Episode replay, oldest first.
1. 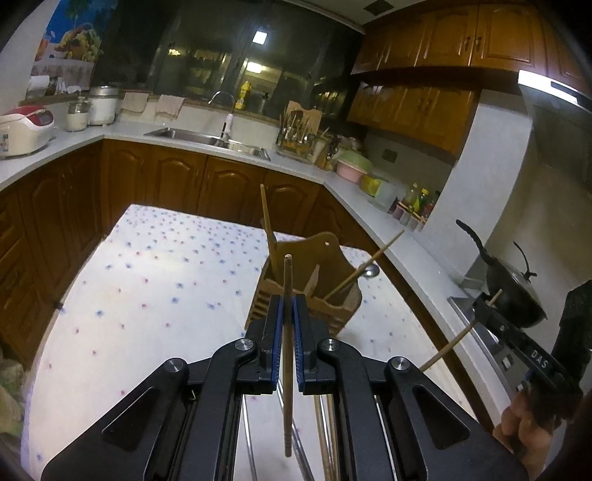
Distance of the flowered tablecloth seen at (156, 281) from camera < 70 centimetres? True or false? true
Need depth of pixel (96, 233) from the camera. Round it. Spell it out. one hundred fifteen centimetres
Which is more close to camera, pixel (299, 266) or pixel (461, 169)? pixel (299, 266)
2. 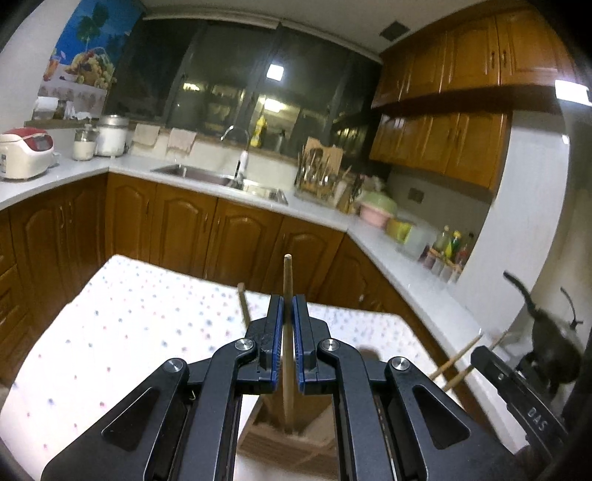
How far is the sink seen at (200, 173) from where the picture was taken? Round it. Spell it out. one hundred forty-two centimetres
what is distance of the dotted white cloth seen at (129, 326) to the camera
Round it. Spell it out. twenty-nine centimetres
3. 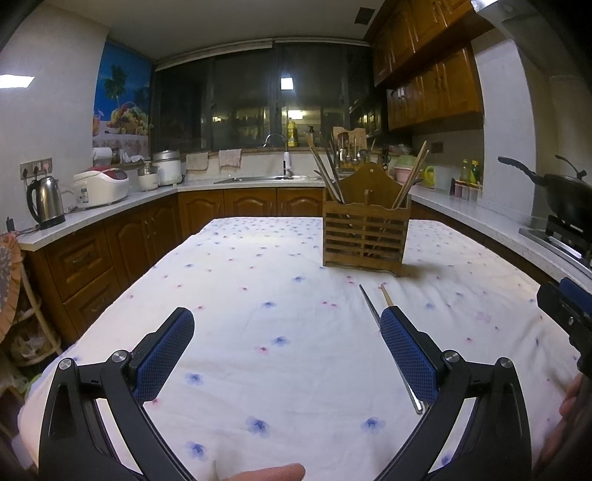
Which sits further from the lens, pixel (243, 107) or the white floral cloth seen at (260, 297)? pixel (243, 107)
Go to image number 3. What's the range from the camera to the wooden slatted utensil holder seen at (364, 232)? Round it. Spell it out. thirty-five centimetres
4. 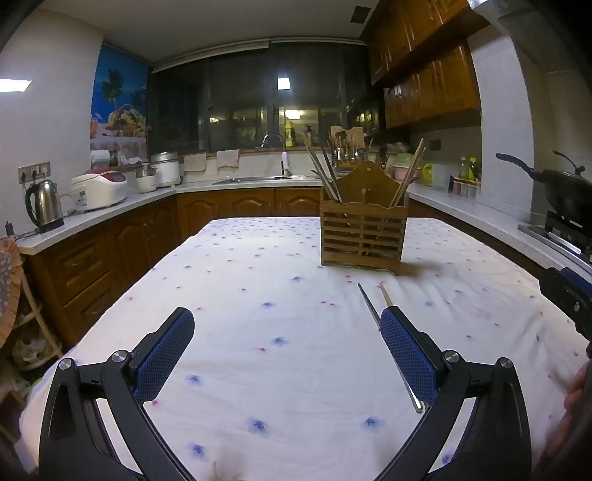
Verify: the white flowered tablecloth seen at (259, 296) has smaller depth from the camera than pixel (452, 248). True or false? true
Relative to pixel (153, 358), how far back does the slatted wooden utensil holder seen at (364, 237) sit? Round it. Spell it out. twenty-nine centimetres
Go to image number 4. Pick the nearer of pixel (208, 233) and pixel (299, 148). pixel (208, 233)
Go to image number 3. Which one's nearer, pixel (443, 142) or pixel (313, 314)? pixel (313, 314)
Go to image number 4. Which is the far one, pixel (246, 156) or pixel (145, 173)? pixel (246, 156)
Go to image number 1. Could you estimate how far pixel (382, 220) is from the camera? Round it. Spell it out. one hundred two centimetres
